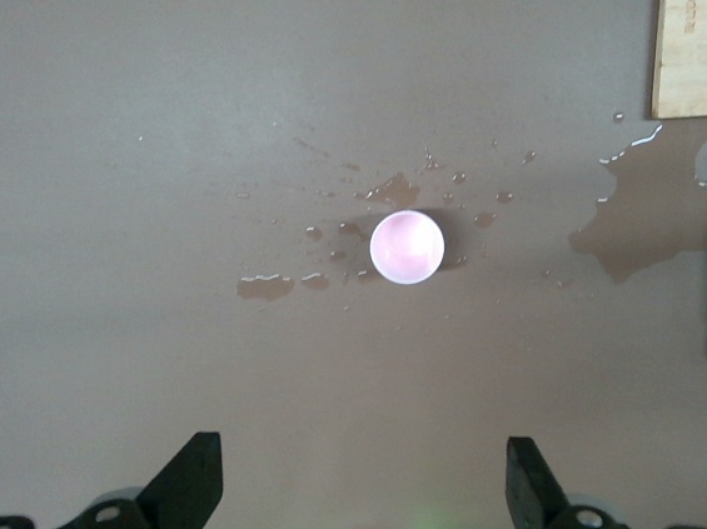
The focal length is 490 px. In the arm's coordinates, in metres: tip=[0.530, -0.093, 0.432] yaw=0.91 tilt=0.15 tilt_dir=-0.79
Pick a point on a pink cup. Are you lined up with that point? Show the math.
Pink cup: at (407, 244)
Spot straight below the gripper: (394, 246)
Error right in the picture ~ 0.016 m
Error up in the picture ~ 0.009 m
Picture right, in the arm's axes = (cos(yaw), sin(yaw)) = (cos(0.91), sin(0.91)) = (0.614, 0.790)
Picture up, in the arm's axes = (-sin(yaw), cos(yaw)) = (-0.790, 0.614)
Move = error right * picture right + error up * picture up = 0.016 * (0.614, 0.790) + 0.009 * (-0.790, 0.614) = (0.003, 0.018) m
Target = tip + move = (0.530, -0.093) + (0.003, 0.018) = (0.533, -0.075) m
Length of the move = sqrt(0.003**2 + 0.018**2) = 0.018 m
Lined up (within 0.02 m)? 0.018 < 0.02, so yes
